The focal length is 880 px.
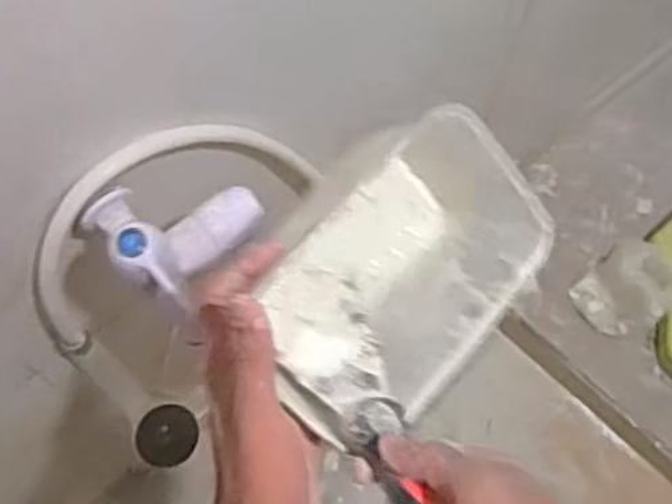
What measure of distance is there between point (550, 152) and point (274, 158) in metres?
0.919

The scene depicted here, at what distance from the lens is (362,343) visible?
47.9 cm

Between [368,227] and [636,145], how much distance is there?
1072mm

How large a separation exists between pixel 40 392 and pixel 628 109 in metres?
1.105

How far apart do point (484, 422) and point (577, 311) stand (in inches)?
8.90

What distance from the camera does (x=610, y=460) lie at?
1.398 meters

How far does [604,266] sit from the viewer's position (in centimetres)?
138.2

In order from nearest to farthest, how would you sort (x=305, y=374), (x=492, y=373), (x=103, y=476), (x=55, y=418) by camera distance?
(x=305, y=374) → (x=55, y=418) → (x=103, y=476) → (x=492, y=373)

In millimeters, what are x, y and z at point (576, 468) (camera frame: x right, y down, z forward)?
(382, 345, 1423)

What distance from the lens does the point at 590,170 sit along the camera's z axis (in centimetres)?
145.3

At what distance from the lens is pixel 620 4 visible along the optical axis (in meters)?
1.368

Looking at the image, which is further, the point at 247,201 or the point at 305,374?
the point at 247,201

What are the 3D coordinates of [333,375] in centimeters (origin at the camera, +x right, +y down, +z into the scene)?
(-0.1, 6.5, 46.1)

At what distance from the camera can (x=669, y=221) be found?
1461 millimetres

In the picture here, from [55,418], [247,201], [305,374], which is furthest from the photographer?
[55,418]

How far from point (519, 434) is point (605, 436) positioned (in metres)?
0.136

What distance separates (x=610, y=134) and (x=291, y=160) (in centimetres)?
97.7

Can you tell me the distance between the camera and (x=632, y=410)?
137.1 cm

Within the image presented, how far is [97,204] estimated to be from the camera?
580 millimetres

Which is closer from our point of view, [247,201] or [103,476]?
[247,201]

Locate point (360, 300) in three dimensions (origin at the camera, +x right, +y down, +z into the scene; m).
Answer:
(0.014, 0.028, 0.505)

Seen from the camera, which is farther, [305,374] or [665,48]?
[665,48]

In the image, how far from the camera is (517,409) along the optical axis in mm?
1387
